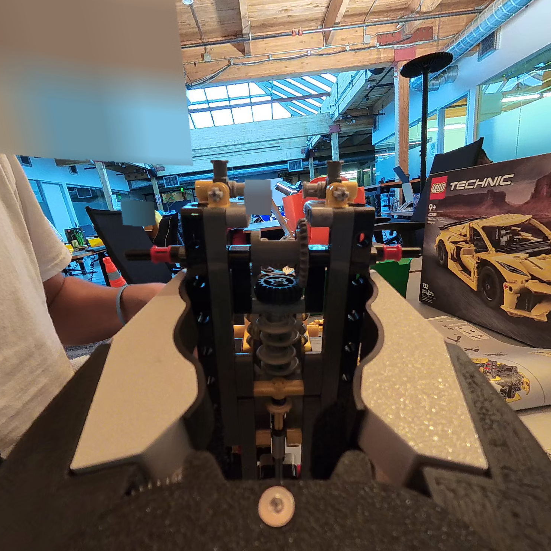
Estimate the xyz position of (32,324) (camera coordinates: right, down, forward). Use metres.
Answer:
(-0.261, 0.057, 0.327)

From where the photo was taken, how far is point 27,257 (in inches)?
14.14

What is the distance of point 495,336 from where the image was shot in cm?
46.2

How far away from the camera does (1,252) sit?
1.017 ft

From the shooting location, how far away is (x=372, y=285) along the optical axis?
0.381 ft

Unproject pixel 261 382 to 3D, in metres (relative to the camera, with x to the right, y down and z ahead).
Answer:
(-0.006, 0.051, 0.134)

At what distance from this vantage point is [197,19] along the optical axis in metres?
4.276

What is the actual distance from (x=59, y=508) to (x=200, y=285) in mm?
80

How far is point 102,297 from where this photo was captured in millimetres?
495

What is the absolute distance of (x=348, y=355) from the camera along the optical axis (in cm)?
12.6

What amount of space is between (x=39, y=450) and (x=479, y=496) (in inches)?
3.41

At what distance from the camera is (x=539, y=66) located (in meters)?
4.218

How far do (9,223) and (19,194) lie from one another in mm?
63

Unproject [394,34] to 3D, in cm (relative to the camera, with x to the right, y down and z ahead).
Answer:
(181.7, -355.3, 482.4)

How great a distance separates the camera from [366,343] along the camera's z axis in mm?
104

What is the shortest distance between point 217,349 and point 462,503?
95 millimetres

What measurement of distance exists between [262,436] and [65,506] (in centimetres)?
10.6
